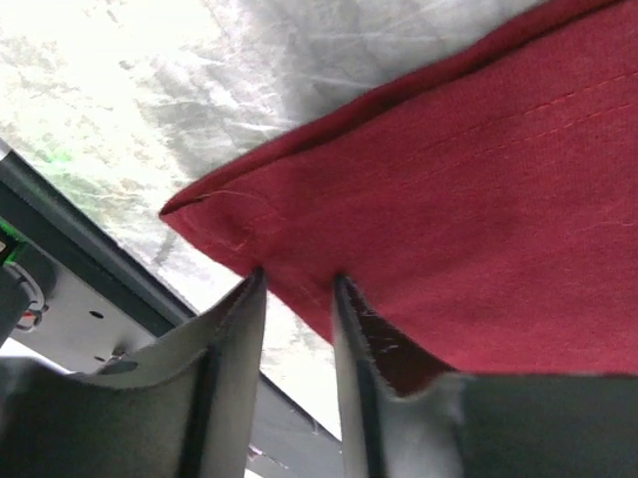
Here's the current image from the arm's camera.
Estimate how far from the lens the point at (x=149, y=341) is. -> Relative to the camera, the point at (x=149, y=341) sits at a depth of 19.4 cm.
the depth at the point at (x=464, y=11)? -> The distance between the lens and the point at (x=464, y=11) is 7.7 cm.
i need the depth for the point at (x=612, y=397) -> The point at (x=612, y=397) has a depth from the camera of 3.3 cm.
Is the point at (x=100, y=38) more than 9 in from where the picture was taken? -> No
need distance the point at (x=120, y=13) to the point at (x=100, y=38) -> A string stretched from the point at (x=120, y=13) to the point at (x=100, y=38) would measure 0.9 cm.
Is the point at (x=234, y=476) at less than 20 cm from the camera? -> Yes
